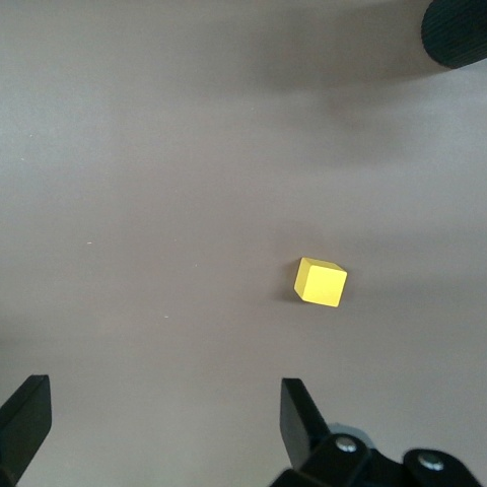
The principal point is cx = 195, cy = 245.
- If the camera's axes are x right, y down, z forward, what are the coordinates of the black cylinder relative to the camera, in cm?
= (28.7, -22.7, 41.5)
